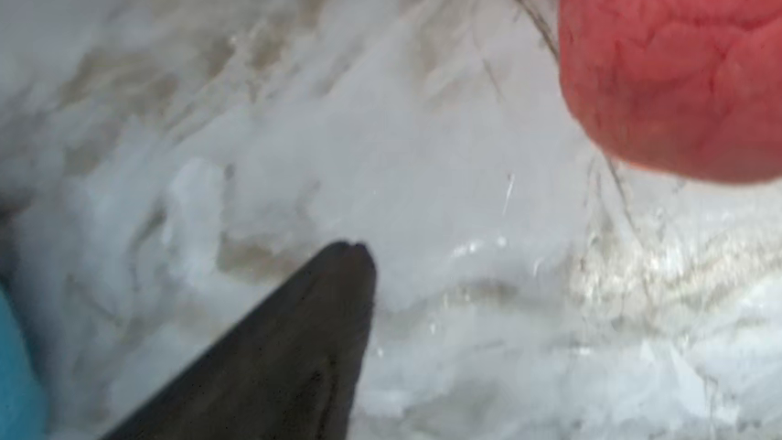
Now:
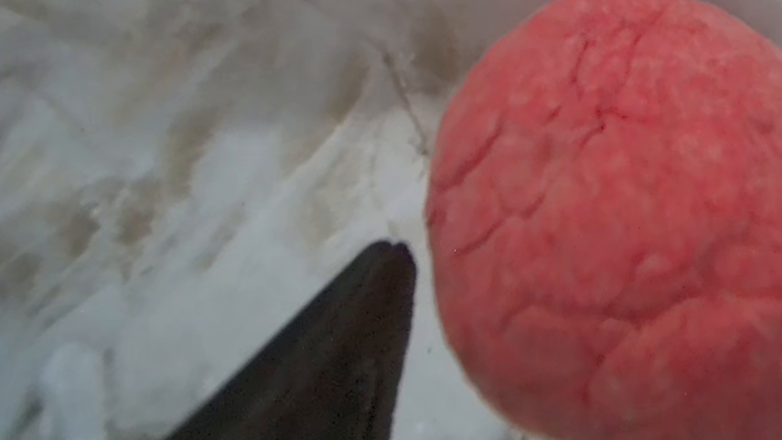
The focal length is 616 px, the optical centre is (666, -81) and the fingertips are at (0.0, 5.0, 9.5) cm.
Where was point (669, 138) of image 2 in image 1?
out of view
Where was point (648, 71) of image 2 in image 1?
out of view
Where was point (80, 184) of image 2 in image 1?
[223, 13]
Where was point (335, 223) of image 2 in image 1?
[438, 59]
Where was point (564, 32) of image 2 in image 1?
out of view
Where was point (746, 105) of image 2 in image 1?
out of view
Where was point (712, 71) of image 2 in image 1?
out of view
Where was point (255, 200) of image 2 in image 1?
[372, 35]
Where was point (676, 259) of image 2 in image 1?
out of view
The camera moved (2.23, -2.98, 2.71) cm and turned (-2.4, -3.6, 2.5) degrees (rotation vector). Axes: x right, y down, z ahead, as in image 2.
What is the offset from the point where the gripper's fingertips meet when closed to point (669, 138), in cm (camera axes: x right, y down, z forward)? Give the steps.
In image 1: out of view, so can't triangulate
Depth ~ 7.6 cm
Right of the camera ~ 0.0 cm
Down from the camera ~ 2.5 cm
Offset = (right, down, depth) - fingertips = (0.0, 2.5, 7.6) - (0.0, 5.0, 9.5) = (0.0, -2.5, -1.9) cm
Between the fingers? no
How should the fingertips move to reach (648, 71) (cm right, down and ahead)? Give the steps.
In image 1: out of view, so can't triangulate
Depth ~ 8.2 cm
Right of the camera = (x - centre x) * depth / focal length = (648 - 666) * 8.2 / 616 = -0.2 cm
Down from the camera = (y - centre y) * depth / focal length = (71 - (-81)) * 8.2 / 616 = 2.0 cm
Offset = (right, down, depth) - fingertips = (-0.2, 2.0, 8.2) - (0.0, 5.0, 9.5) = (-0.2, -3.0, -1.3) cm
Between the fingers? no
